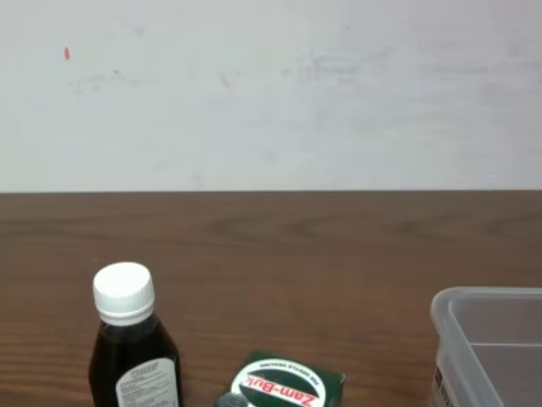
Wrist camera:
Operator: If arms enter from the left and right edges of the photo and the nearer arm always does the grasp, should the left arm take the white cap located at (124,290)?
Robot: yes
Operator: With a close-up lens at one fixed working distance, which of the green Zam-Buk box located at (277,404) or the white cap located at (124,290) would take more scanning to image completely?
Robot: the green Zam-Buk box
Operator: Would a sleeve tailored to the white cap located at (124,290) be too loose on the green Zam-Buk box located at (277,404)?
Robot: no
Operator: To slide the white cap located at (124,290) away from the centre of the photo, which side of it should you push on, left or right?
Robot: right
